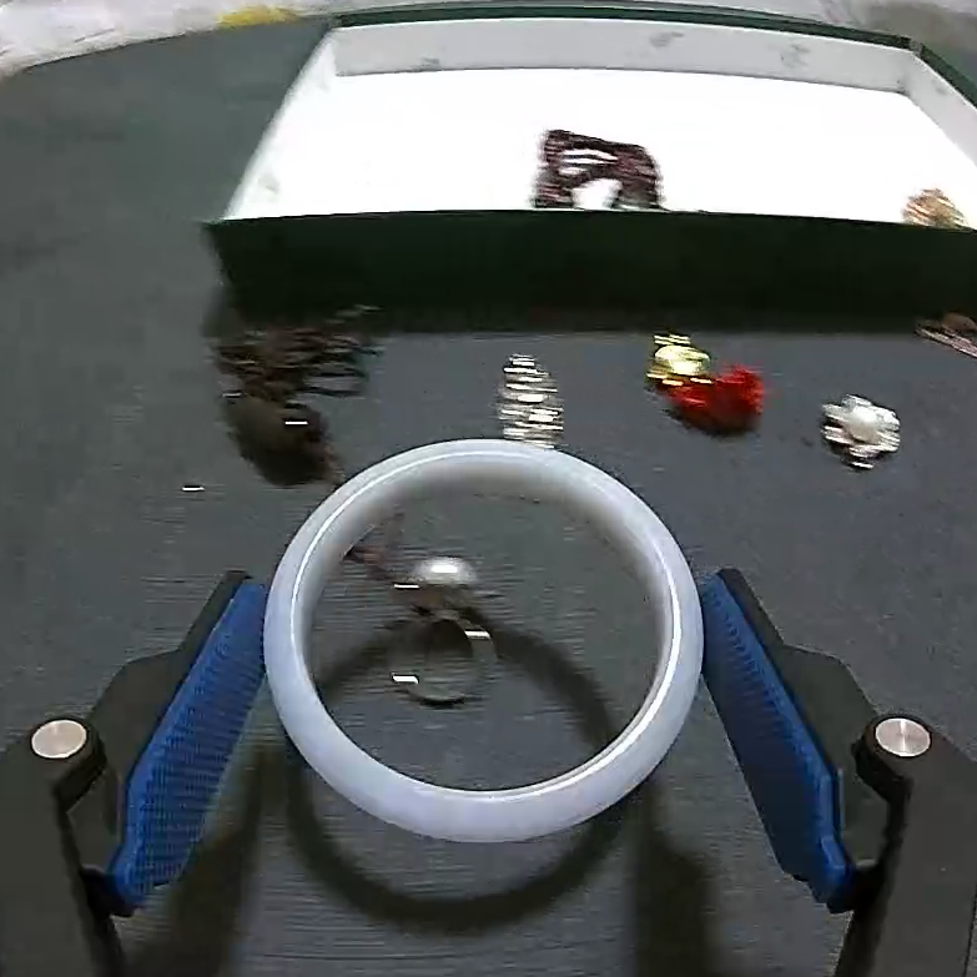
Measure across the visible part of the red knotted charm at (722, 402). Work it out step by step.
Real size: about 2.4 cm
Edge pixels: (679, 416), (763, 390)
Size in the image = sqrt((763 - 679)^2 + (416 - 390)^2) = 88 px
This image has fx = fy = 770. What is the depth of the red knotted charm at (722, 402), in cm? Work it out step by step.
Distance from the camera = focal length * real size / size in the image = 770 * 2.4 / 88 = 21.0 cm
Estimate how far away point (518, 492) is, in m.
0.132
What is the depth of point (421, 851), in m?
0.125
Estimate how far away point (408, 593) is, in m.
0.162
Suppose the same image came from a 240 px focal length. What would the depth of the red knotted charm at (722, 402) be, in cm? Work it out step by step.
Distance from the camera = focal length * real size / size in the image = 240 * 2.4 / 88 = 6.5 cm
